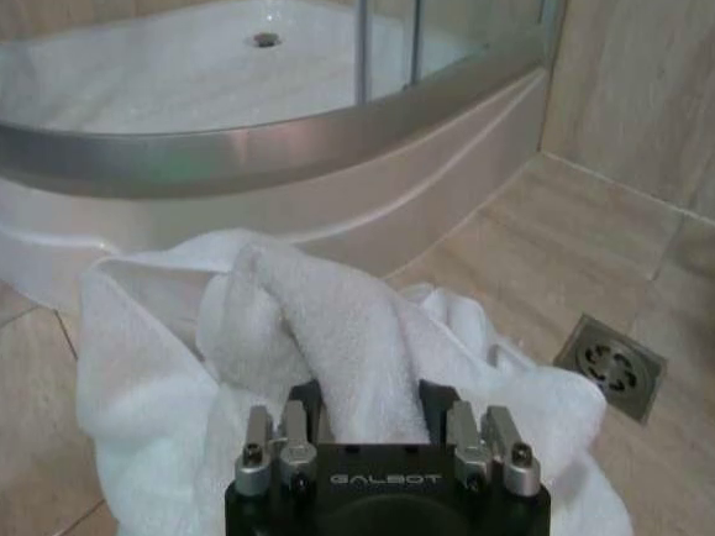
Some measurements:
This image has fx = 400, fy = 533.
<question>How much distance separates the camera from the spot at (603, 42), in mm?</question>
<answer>About 661 millimetres.</answer>
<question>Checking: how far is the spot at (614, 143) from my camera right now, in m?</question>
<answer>About 0.70 metres.</answer>
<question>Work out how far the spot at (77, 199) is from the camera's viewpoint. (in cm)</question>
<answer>About 42 centimetres.</answer>
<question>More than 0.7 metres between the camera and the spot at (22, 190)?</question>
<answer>No.</answer>
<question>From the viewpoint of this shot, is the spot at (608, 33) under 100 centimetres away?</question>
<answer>Yes.</answer>
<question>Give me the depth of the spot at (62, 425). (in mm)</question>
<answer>About 383 millimetres.</answer>
